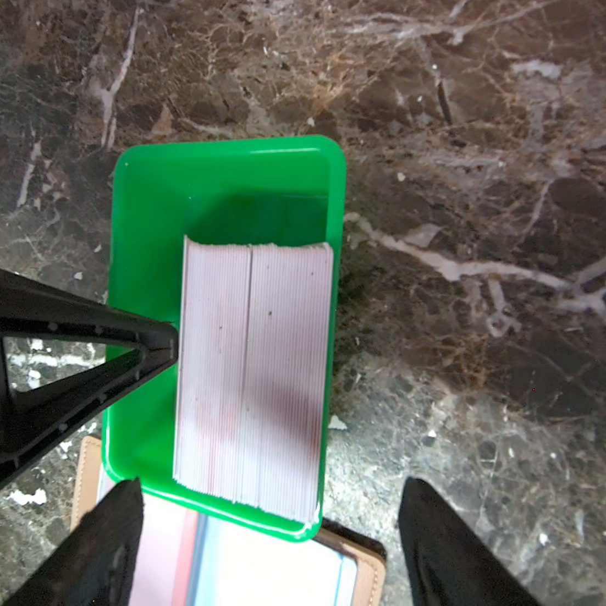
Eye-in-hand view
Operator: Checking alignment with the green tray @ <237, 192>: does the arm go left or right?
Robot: To reach the green tray @ <237, 192>, the hand has to go left.
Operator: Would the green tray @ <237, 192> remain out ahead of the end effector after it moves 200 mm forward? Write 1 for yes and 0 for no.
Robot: 0
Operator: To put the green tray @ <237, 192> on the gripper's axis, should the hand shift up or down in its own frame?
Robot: In the tool frame, pointing straight at the green tray @ <237, 192> requires the gripper to move up.
